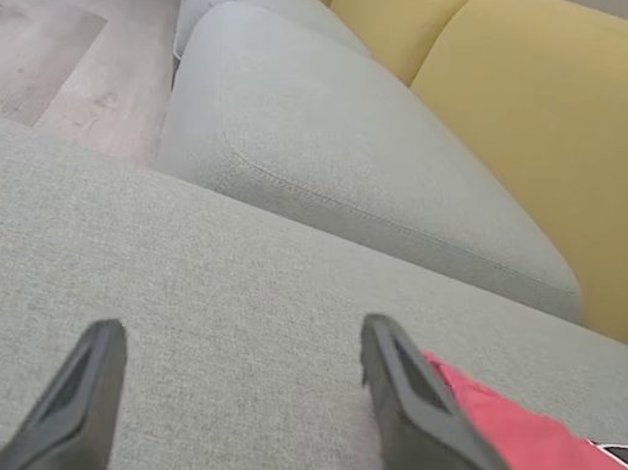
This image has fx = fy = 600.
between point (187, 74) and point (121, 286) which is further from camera point (187, 74)
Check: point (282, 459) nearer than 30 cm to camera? yes
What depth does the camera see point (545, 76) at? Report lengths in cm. 120.7 cm
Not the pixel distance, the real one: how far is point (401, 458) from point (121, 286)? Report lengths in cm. 23.3 cm
